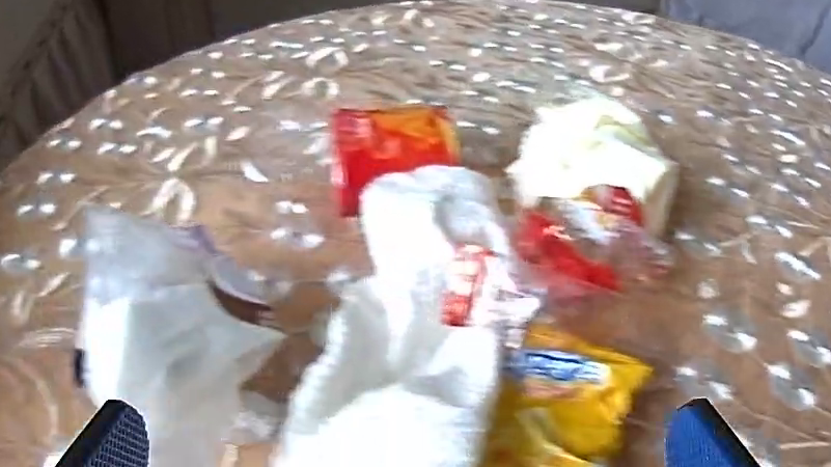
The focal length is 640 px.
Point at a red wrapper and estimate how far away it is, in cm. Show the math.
Position in the image: (394, 155)
Edges: (332, 163), (461, 157)
Size in pixels = √((461 - 332)² + (163 - 157)²) = 129 px
Physical size ≈ 6.0 cm
Depth = focal length · physical size / size in pixels = 640 · 6.0 / 129 = 29.8 cm
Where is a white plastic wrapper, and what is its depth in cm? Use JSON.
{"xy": [150, 310], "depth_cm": 20.1}
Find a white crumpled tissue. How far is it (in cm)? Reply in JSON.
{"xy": [389, 424], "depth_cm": 17.8}
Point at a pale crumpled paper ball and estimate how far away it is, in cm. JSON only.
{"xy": [597, 160], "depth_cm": 27.7}
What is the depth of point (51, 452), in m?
0.21
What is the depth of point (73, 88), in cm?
71.8
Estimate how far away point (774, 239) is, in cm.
30.3
